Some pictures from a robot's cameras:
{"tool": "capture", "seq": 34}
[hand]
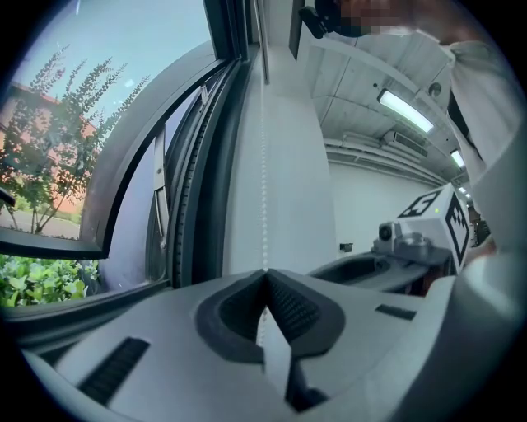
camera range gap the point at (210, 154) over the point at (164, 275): 8.9 cm.
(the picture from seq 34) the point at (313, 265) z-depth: 22.1 cm.
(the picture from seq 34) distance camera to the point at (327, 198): 25.0 cm.
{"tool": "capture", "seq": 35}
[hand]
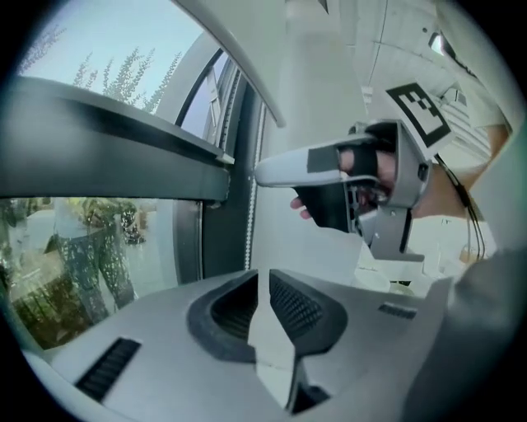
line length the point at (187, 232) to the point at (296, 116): 42.4 cm.
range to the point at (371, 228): 8.7 cm.
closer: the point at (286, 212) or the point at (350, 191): The point at (350, 191).
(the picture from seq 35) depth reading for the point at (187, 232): 33.5 cm.
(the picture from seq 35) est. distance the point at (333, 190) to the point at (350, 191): 2.1 cm.
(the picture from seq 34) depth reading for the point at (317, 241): 23.1 cm.
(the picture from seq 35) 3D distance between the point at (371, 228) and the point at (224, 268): 31.1 cm.
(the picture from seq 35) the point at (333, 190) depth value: 12.3 cm.
